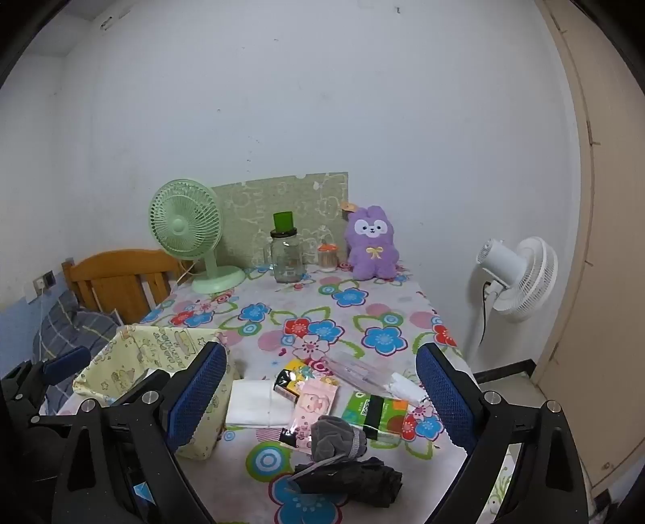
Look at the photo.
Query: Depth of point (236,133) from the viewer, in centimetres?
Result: About 64.6 cm.
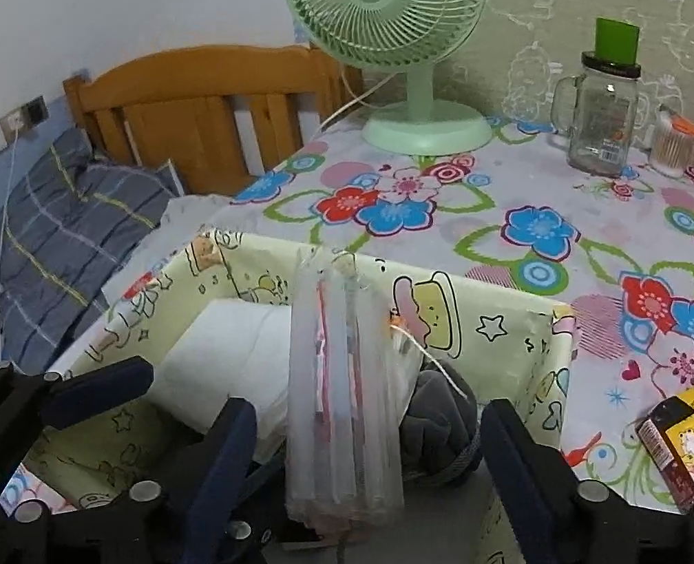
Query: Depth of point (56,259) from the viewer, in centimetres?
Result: About 76.7 cm.
